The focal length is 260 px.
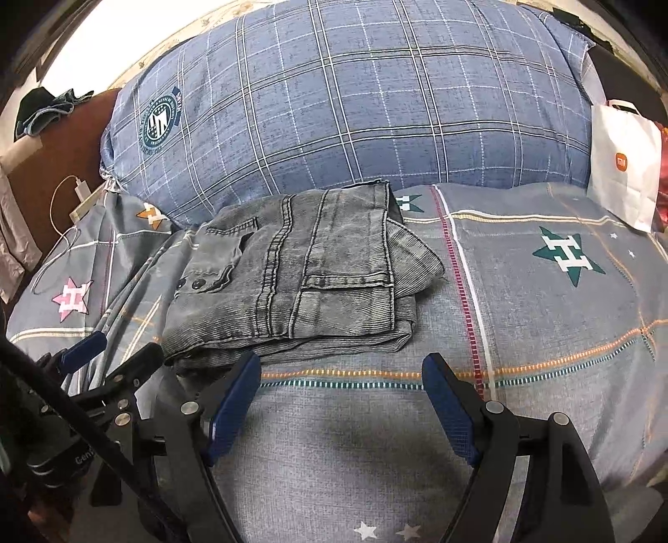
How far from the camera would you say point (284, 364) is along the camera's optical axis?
0.665 ft

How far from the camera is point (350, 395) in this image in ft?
0.58

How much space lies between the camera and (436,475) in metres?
0.12

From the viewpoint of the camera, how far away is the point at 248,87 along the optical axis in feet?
1.16

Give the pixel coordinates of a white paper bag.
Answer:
(626, 167)

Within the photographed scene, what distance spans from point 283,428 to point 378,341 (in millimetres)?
95

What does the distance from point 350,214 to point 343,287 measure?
3.83 inches

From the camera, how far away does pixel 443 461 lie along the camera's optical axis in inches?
5.08

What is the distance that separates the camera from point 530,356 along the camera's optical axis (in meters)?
0.16

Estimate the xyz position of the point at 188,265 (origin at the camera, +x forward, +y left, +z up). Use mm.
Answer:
(243, 162, 23)

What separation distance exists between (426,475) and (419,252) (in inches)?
6.43

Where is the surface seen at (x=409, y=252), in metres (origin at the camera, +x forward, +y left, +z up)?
(0.196, -0.055, 0.026)

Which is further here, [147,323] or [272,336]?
[147,323]

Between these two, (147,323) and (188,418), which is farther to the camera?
(147,323)

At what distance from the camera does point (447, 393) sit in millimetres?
84

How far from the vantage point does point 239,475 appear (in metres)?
0.14

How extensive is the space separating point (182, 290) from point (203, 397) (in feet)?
0.57

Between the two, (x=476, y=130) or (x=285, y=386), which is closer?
(x=285, y=386)
